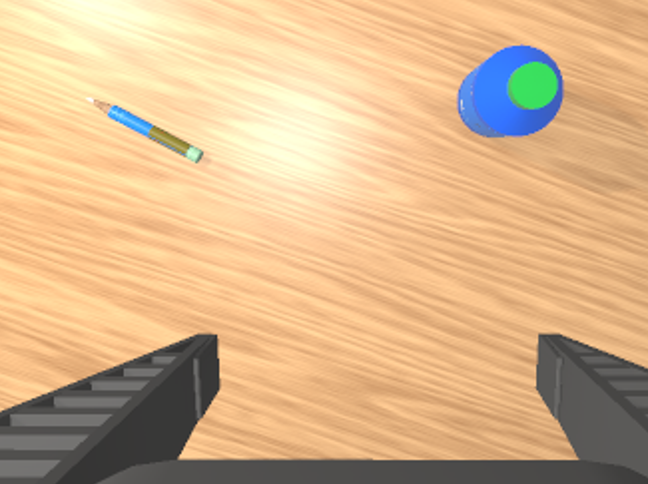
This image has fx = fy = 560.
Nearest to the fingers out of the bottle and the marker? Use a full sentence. From the fingertips, the nearer of the bottle and the marker is the bottle.
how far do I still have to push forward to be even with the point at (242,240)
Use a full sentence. Measured along the approach axis, the fingertips are short of the point at (242,240) by 14.3 in.
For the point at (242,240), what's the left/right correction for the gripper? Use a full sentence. Laterally, the point at (242,240) lies away from the gripper tips by 5.0 in to the left.
